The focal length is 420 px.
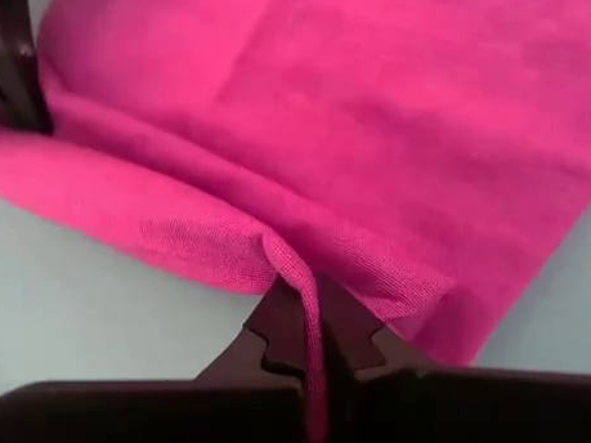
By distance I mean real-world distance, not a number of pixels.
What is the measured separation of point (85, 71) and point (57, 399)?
18.4cm

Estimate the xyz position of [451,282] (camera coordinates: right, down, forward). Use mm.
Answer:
(45, 18, 127)

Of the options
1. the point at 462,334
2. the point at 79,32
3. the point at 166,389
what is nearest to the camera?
the point at 166,389

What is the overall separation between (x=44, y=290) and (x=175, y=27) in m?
0.14

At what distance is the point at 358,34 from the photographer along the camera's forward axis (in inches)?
5.78

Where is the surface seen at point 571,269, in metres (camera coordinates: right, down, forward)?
(0.083, 0.015, 0.135)

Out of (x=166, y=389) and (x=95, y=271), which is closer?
(x=166, y=389)

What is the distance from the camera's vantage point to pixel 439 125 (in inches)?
5.27

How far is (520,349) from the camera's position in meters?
0.13

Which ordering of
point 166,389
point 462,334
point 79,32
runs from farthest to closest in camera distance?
1. point 79,32
2. point 462,334
3. point 166,389

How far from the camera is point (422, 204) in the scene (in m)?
0.14

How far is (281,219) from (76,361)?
0.418 feet

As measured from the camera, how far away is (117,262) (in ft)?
0.60

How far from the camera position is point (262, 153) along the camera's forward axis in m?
0.15

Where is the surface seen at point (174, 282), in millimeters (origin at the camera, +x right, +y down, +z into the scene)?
(-51, 26, 171)

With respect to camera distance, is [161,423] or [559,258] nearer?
[161,423]

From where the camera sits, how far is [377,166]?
0.14m

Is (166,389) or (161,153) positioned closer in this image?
(166,389)

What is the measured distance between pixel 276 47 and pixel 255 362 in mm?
127

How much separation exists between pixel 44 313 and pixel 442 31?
20.8 cm

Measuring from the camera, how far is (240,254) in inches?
4.70

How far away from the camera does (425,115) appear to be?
0.14m

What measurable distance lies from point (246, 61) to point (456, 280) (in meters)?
0.11
